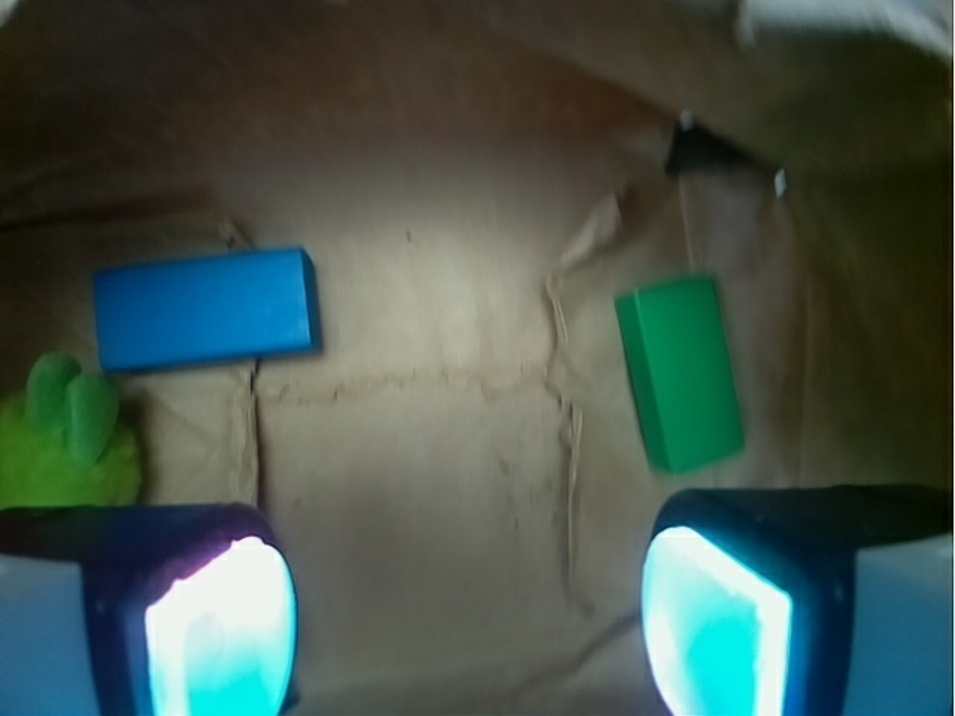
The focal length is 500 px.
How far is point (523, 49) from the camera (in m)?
0.181
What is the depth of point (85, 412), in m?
0.131
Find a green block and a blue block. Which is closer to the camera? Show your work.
Green block: pixel (679, 375), depth ≈ 16.9 cm
Blue block: pixel (206, 309), depth ≈ 14.6 cm
Depths: 14.6 < 16.9
Closer: blue block
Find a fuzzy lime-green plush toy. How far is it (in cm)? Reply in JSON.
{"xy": [61, 439], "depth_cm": 12.9}
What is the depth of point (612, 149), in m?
0.183
